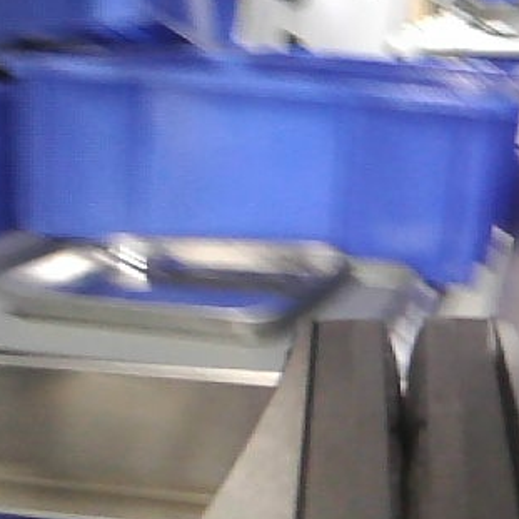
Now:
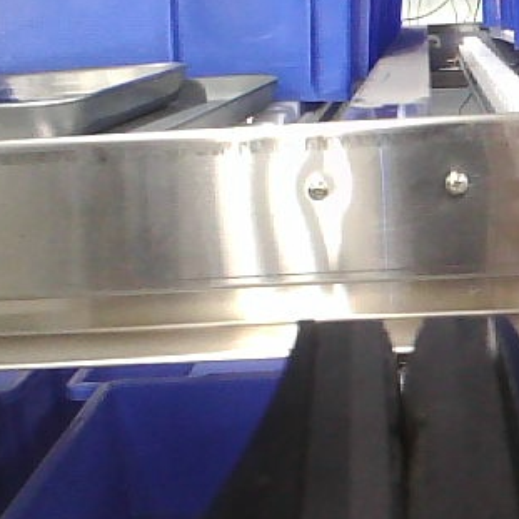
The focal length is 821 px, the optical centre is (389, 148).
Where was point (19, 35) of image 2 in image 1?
[212, 214]
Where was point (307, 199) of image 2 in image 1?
hidden
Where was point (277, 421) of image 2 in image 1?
on the gripper
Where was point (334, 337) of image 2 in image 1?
on the gripper
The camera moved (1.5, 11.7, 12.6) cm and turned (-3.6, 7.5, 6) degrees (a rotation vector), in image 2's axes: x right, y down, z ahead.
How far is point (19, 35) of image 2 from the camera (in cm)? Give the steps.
Same point in image 1: (212, 214)
Lens distortion: small
With the camera's turn undone = (212, 214) rotated by (3.6, -7.5, -6) degrees = (102, 188)
Shift in y = 188 - 35 = 153 px
Pixels from centre = 188 - 148 = 40 px
Depth = (focal length × move down - pixels from centre × move ahead) / shift = (821 × 11.7 - 40 × 12.6) / 153 = (9605.7 - 504) / 153 = 9101.7 / 153 = 59.5 cm
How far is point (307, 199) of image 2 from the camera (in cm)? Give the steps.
Same point in image 1: hidden, so can't triangulate
Depth by eye ≈ 32.2 cm
